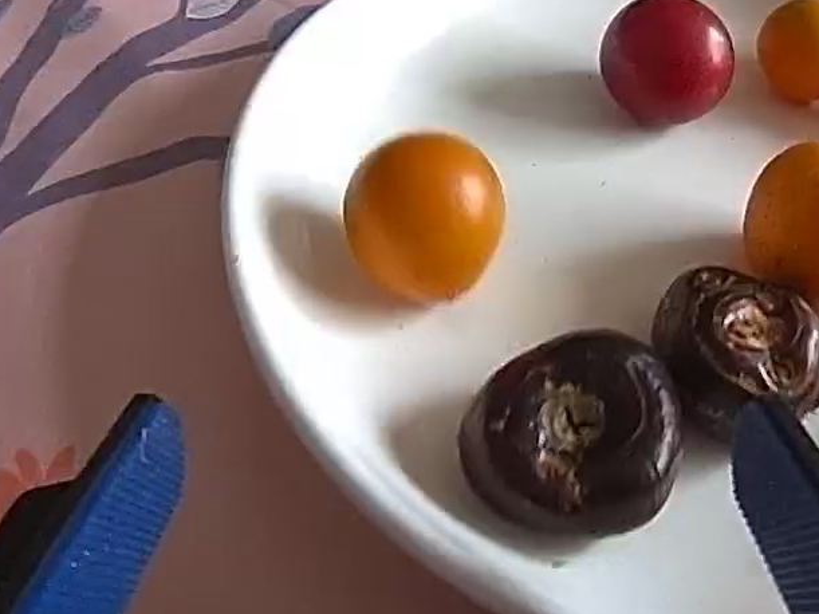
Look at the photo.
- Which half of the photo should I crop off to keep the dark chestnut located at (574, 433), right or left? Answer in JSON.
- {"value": "left"}
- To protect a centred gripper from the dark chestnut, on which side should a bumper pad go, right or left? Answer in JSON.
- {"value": "right"}
